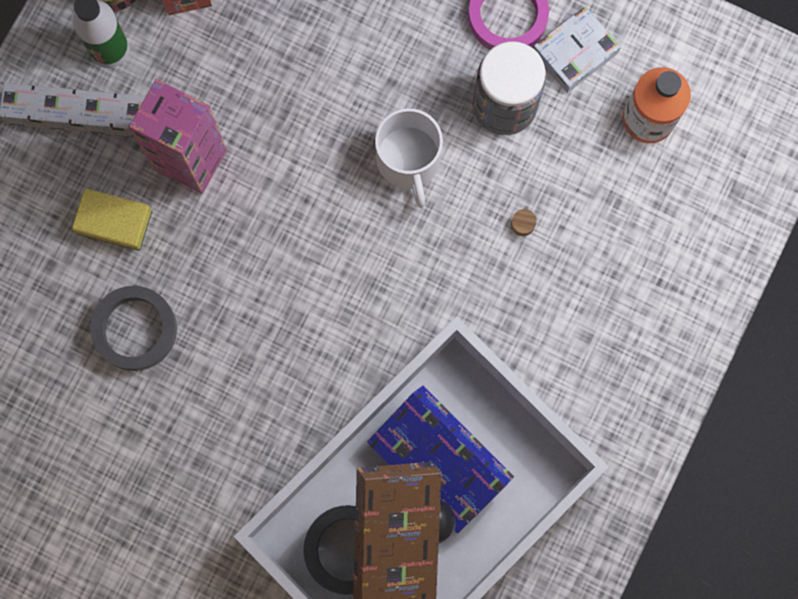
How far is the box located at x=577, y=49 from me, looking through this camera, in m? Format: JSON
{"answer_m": 1.98}
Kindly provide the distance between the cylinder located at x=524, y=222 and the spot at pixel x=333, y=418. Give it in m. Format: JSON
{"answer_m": 0.35}
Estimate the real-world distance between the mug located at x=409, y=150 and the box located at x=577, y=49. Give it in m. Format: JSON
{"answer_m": 0.25}
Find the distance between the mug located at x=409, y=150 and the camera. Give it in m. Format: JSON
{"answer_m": 1.98}
